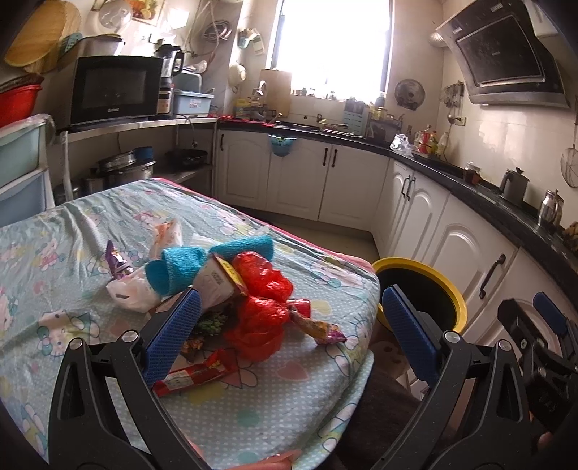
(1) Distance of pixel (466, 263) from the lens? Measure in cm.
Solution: Close to 48.4 centimetres.
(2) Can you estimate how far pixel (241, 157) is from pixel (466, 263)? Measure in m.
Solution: Roughly 1.500 metres in a straight line.
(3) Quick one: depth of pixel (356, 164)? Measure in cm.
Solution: About 143.0 centimetres from the camera.
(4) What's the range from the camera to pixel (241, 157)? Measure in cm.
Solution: Close to 154.1 centimetres.
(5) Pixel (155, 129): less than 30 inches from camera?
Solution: no
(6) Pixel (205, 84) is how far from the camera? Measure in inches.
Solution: Pixel (205, 84) sits about 60.3 inches away.
